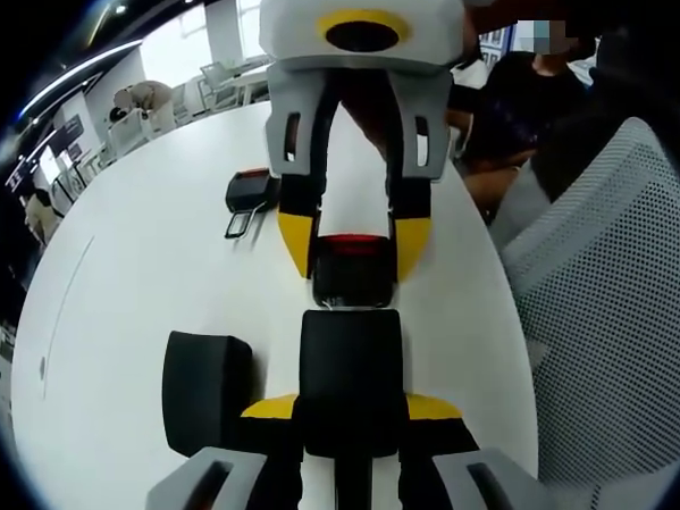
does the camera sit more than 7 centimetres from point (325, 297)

yes

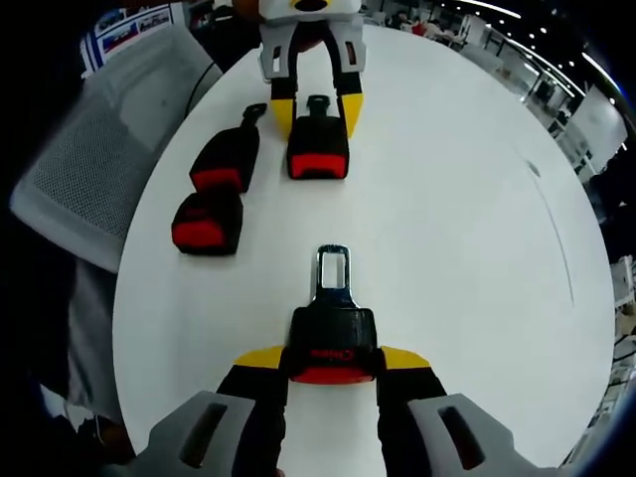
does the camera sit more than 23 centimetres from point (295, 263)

no

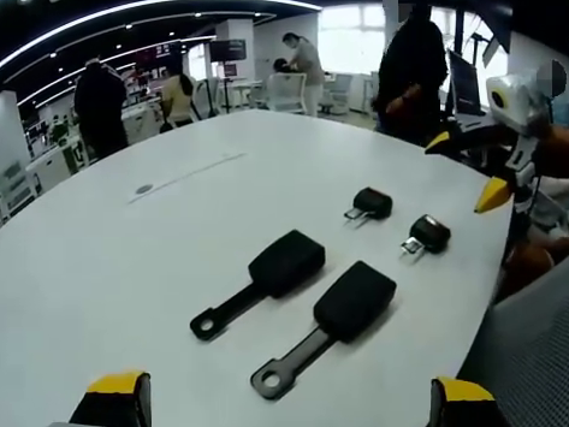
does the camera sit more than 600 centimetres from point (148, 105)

no

